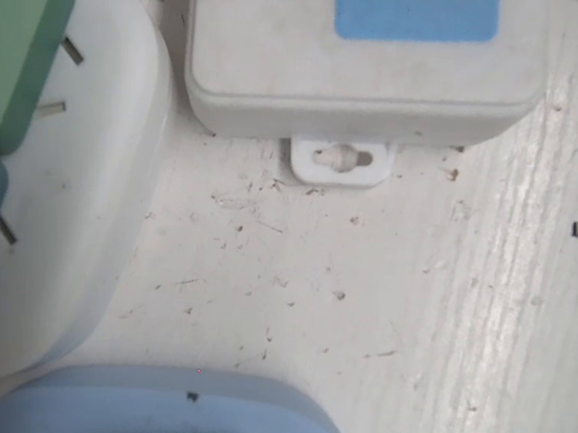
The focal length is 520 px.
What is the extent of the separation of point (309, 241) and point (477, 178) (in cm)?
4.7

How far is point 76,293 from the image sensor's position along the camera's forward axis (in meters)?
0.113

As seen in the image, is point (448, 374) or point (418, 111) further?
point (448, 374)

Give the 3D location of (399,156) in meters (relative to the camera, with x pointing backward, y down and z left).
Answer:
(-0.148, -0.015, -0.028)

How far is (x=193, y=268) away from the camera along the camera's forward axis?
14.2 cm

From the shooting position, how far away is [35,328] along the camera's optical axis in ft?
0.360

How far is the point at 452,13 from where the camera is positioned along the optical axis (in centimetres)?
12.1

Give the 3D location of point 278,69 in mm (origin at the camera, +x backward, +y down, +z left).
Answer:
(-118, -30, 3)

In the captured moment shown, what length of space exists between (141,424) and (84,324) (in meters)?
0.033

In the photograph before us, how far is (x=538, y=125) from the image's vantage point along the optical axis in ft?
0.496

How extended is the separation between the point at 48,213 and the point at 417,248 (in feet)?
0.312

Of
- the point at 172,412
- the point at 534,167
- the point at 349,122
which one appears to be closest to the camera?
the point at 172,412

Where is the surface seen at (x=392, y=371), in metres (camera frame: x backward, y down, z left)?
(-0.142, 0.039, -0.026)

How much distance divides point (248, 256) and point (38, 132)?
62 mm

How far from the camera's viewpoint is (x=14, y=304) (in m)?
0.109

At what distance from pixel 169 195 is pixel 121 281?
2.7 centimetres

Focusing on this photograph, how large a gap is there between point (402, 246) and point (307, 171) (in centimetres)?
3.2

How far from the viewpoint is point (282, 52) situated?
118 mm

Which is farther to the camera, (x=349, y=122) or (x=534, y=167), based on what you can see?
(x=534, y=167)

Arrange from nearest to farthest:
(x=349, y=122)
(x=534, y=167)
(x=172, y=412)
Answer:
(x=172, y=412), (x=349, y=122), (x=534, y=167)

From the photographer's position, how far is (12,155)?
11.1cm

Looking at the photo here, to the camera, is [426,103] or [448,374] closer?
[426,103]

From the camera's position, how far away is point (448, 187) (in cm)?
14.8
